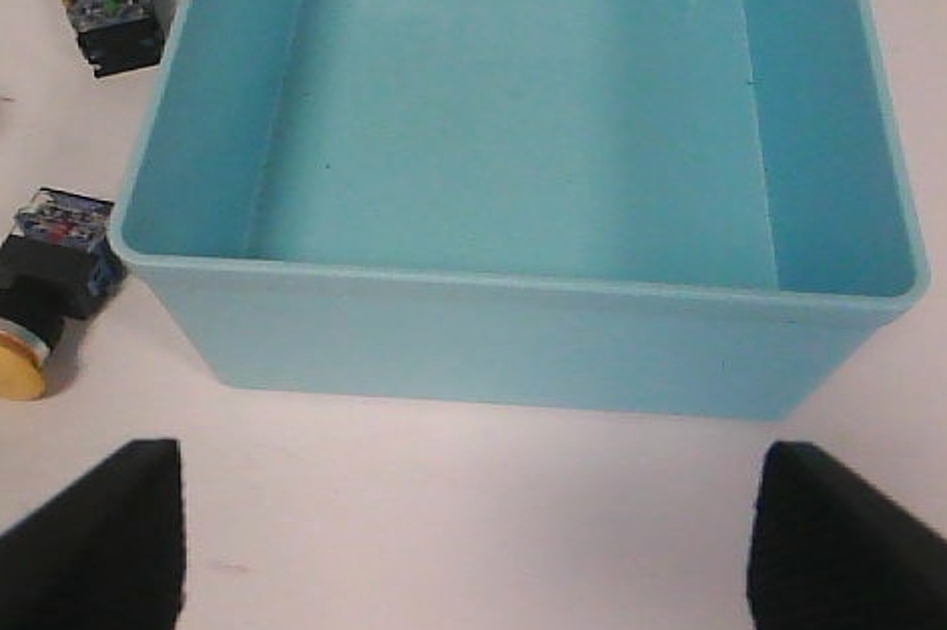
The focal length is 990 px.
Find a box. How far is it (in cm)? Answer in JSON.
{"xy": [522, 125], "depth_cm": 44.1}
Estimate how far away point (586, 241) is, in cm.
40.8
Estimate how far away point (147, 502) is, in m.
0.102
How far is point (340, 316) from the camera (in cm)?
30.9
